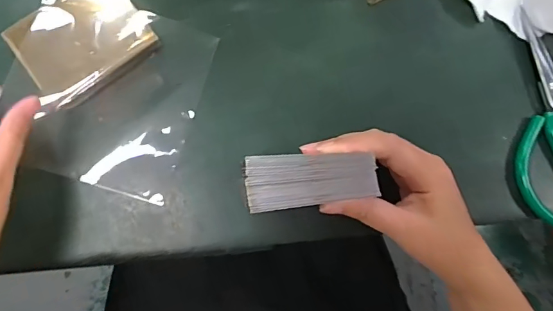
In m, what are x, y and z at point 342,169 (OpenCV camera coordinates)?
(0.039, 0.008, 0.274)

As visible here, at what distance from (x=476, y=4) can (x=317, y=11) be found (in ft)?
0.46

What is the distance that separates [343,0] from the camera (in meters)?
0.40

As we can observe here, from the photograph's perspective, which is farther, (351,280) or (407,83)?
(351,280)

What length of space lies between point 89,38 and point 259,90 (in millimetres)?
149

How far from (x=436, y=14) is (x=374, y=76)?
7.6cm

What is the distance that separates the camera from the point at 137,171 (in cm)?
35.8

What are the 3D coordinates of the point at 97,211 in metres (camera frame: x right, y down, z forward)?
(-0.149, 0.046, 0.354)

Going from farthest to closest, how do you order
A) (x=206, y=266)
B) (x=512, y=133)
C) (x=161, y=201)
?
(x=206, y=266) > (x=512, y=133) > (x=161, y=201)

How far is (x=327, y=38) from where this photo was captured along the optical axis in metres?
0.39

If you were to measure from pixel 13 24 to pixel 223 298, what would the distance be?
0.33 meters

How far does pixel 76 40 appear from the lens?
0.34 m

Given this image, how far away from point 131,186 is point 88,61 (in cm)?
10.8

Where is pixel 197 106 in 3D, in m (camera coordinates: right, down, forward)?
(-0.069, -0.042, 0.369)

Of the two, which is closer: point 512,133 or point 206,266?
point 512,133

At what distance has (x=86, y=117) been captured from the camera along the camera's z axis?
0.36 m

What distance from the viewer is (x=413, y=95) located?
0.39m

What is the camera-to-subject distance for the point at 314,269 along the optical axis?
49.1 centimetres

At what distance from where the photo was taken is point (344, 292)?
498 mm

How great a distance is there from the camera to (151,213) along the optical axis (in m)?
0.36

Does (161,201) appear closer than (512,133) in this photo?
Yes

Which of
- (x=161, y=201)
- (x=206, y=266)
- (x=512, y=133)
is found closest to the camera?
(x=161, y=201)

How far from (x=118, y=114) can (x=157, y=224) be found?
0.10m
